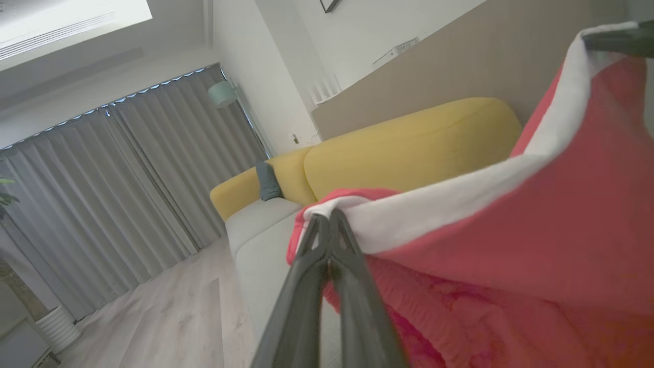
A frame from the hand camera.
The distance from the camera to the point at (110, 148) comes out to 2.9 metres.
A string stretched from the point at (352, 165) to the point at (80, 114) would measure 3.5 metres.
Measured from the camera, the point at (268, 131) is 3.0 metres away.
In camera coordinates, the point at (474, 40) has a depth of 0.7 metres.
The depth of the point at (352, 165) is 1.0 metres.
